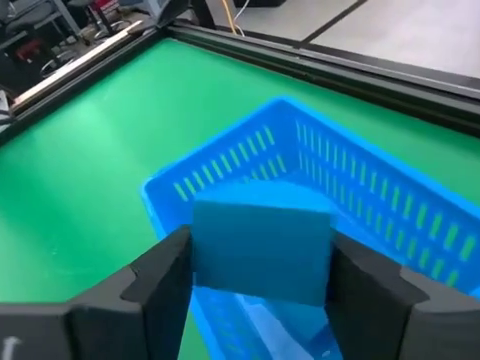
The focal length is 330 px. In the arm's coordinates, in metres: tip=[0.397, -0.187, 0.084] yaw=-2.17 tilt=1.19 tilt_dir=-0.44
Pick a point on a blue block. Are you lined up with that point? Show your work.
Blue block: pixel (263, 251)
Spot straight below the gripper: (250, 236)
Gap right in the image ~ 0.007 m
Gap up in the image ~ -0.016 m
Image right, in the arm's axes = (cos(yaw), sin(yaw)) = (cos(-2.17), sin(-2.17)) = (-0.564, -0.826)
Image up, in the arm's axes = (-sin(yaw), cos(yaw)) = (0.826, -0.564)
Move = gap right * image right + gap up * image up = 0.007 * (-0.564, -0.826) + (-0.016) * (0.826, -0.564) = (-0.017, 0.003) m
Goal = tip + move = (0.397, -0.187) + (-0.017, 0.003) = (0.380, -0.184) m
Length of the move = sqrt((-0.017)**2 + 0.003**2) = 0.017 m
Lined up (within 0.02 m)? 0.017 < 0.02, so yes
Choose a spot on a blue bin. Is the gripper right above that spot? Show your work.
Blue bin: pixel (388, 201)
Spot straight below the gripper: (250, 236)
Gap right in the image ~ 0.058 m
Gap up in the image ~ 0.042 m
Image right, in the arm's axes = (cos(yaw), sin(yaw)) = (cos(-2.17), sin(-2.17)) = (-0.564, -0.826)
Image up, in the arm's axes = (-sin(yaw), cos(yaw)) = (0.826, -0.564)
Move = gap right * image right + gap up * image up = 0.058 * (-0.564, -0.826) + 0.042 * (0.826, -0.564) = (0.002, -0.072) m
Goal = tip + move = (0.397, -0.187) + (0.002, -0.072) = (0.399, -0.259) m
Length of the move = sqrt(0.002**2 + (-0.072)**2) = 0.072 m
Lined up (within 0.02 m)? 0.072 >= 0.02, so no
